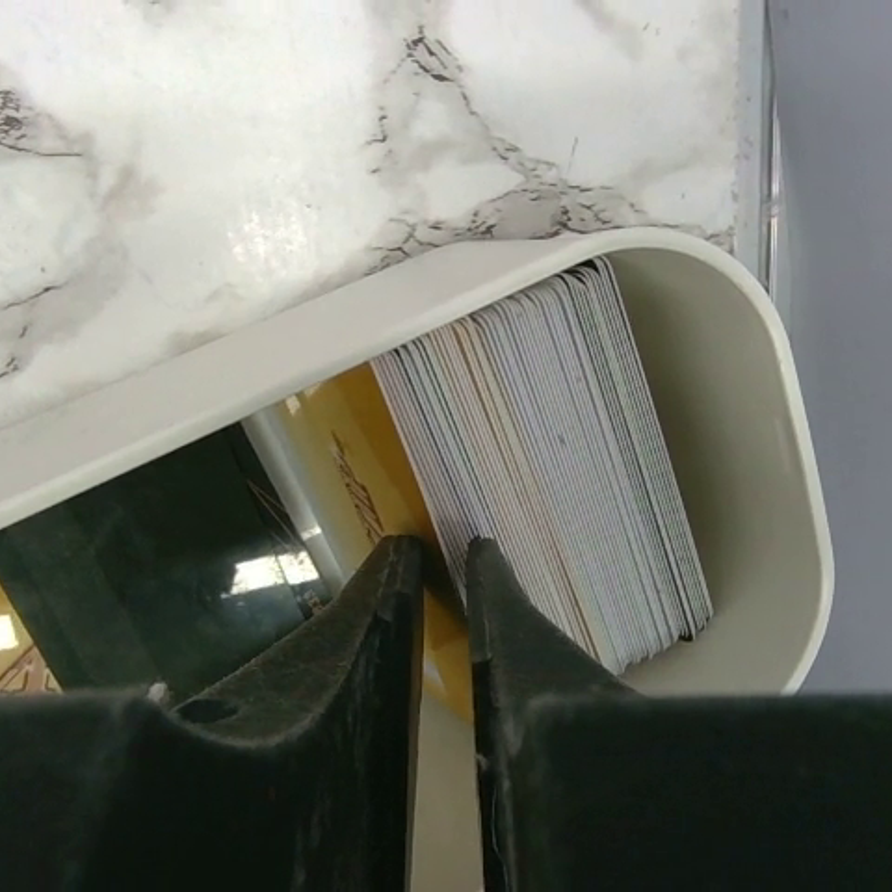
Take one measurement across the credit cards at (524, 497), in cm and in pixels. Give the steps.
Real span ~ 4.7 cm
Opposite edges: (438, 531), (663, 444)
Span in pixels = sqrt((663 - 438)**2 + (531 - 444)**2) = 241 px
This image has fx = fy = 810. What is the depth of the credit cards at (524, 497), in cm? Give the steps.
Depth = focal length * real span / span in pixels = 810 * 4.7 / 241 = 15.8 cm
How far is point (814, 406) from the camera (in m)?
0.260
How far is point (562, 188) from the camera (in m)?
0.200
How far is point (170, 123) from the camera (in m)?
0.167
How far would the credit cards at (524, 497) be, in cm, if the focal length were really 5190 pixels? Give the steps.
Depth = focal length * real span / span in pixels = 5190 * 4.7 / 241 = 101.2 cm
